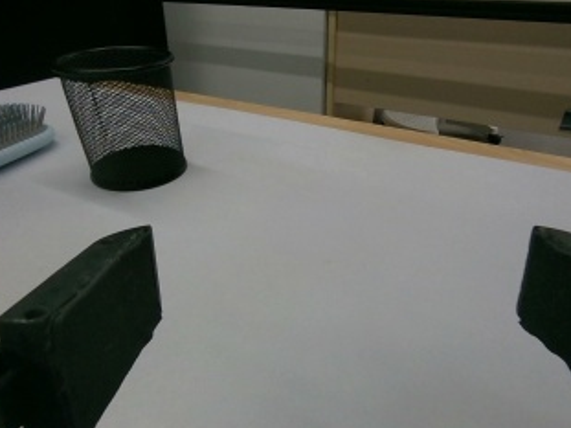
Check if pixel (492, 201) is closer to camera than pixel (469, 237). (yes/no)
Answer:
no
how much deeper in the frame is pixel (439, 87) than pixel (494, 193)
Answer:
1020 mm
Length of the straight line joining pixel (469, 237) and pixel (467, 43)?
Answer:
1195 mm
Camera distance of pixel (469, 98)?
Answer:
1309 mm
